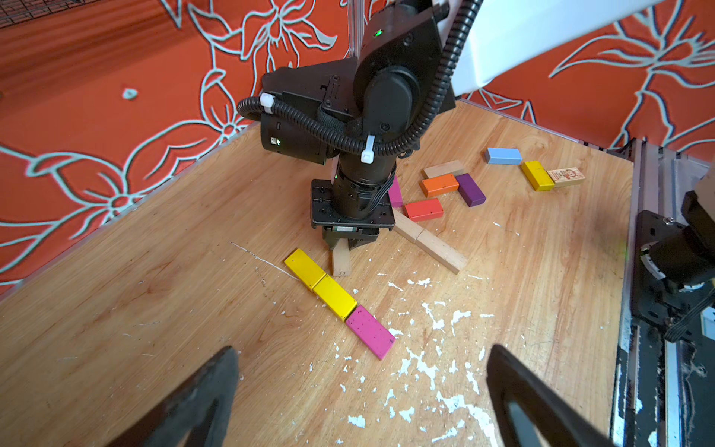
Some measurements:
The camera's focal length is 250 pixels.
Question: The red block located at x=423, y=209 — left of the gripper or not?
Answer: No.

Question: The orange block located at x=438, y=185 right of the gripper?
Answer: Yes.

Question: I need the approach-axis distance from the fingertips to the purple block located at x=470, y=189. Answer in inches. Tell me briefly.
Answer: 14.0 inches or so.

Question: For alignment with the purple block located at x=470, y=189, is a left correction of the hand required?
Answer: No.

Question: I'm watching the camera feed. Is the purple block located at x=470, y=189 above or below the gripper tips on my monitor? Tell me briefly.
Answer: The purple block located at x=470, y=189 appears above the gripper tips in the image.

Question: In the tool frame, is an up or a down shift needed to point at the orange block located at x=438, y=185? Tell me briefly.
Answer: Move down.

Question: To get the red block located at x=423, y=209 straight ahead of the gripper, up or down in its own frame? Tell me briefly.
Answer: The gripper should go down.

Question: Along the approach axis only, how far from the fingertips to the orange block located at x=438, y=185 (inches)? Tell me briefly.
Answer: Approx. 14.3 inches.

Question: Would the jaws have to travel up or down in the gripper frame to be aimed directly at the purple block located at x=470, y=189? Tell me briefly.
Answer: You'd move down.

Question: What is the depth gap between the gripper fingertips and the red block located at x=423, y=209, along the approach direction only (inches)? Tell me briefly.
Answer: Approx. 12.4 inches.

